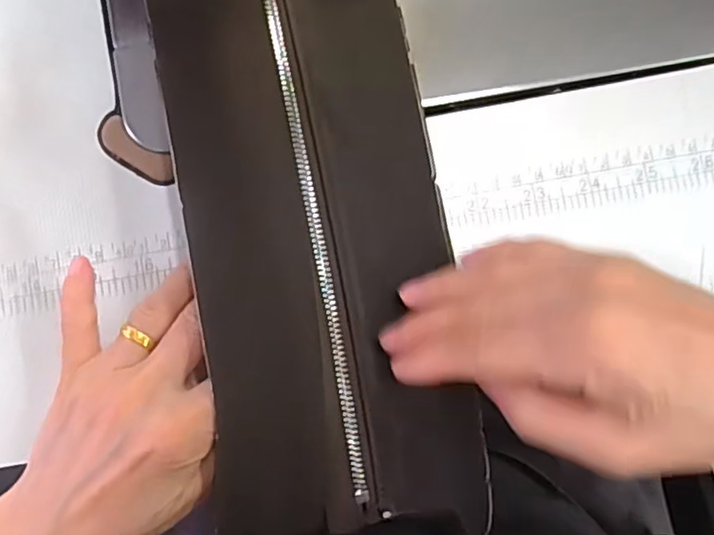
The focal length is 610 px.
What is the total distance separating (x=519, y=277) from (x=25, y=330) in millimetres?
208

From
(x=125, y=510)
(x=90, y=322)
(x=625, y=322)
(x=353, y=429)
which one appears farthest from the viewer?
(x=353, y=429)

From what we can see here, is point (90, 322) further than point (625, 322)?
Yes

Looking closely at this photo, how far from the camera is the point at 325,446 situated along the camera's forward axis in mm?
256

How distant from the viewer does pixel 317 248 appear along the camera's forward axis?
26.6 cm

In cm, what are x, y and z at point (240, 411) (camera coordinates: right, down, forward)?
(-4.5, 5.6, 22.9)

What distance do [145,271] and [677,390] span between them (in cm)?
20.5

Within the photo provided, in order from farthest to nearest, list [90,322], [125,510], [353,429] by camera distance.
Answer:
[353,429] → [90,322] → [125,510]

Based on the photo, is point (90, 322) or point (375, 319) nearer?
point (90, 322)

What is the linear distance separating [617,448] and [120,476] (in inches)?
6.67

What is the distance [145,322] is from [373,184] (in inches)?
4.45

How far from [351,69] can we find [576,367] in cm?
16.2

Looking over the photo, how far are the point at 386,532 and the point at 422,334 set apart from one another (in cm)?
13.4

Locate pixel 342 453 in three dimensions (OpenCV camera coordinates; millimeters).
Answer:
(-7, 80, 260)

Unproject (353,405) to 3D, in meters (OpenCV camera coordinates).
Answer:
(-0.002, 0.059, 0.261)

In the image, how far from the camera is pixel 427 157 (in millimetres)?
276

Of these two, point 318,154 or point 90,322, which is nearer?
point 90,322

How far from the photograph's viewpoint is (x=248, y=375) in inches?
9.05

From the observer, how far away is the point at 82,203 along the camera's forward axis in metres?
0.263

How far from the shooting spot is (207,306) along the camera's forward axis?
229mm

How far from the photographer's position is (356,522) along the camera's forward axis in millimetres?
263

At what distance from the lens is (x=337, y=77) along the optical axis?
276 mm

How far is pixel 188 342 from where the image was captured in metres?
0.233
